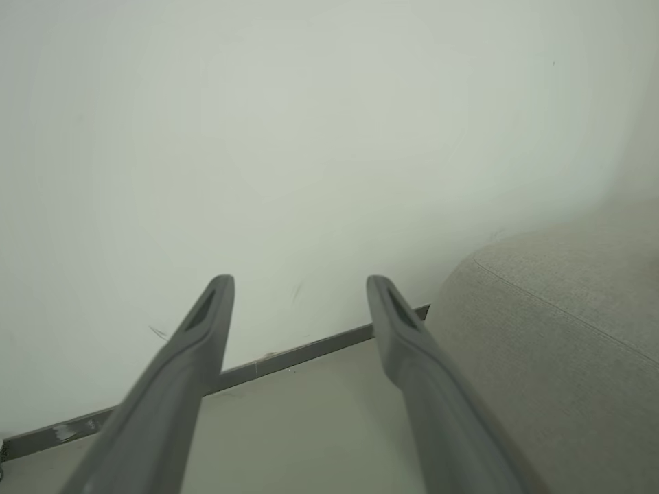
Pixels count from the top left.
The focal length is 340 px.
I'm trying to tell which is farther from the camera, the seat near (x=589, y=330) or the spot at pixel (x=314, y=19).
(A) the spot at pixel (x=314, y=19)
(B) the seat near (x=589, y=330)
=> A
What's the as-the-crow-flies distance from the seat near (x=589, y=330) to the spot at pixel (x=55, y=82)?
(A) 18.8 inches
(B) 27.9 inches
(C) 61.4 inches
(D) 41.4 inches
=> B
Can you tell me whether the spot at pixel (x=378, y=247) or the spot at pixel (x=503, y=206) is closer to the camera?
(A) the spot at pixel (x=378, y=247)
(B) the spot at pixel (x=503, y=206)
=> A
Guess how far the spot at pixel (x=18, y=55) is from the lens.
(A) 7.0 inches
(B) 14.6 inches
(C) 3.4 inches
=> B
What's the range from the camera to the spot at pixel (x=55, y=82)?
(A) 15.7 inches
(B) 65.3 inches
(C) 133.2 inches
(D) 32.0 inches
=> A
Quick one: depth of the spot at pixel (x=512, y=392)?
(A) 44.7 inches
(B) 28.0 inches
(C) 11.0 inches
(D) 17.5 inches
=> D
